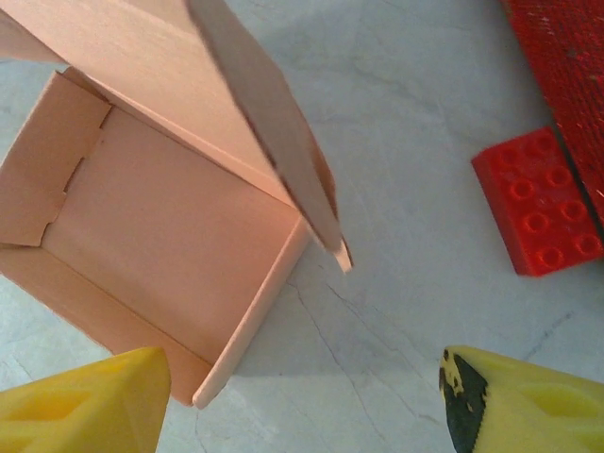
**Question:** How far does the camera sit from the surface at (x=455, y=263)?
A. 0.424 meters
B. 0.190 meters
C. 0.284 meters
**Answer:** B

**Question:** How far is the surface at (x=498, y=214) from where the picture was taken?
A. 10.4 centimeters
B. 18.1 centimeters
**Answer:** B

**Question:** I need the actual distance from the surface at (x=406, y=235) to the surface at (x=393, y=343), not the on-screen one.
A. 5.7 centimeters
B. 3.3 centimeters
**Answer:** A

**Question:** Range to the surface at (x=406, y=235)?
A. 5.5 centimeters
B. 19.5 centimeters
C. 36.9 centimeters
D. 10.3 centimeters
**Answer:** B

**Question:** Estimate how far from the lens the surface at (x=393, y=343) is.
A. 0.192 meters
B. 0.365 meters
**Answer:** A

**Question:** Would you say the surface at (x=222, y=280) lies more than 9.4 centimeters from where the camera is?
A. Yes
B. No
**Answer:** A

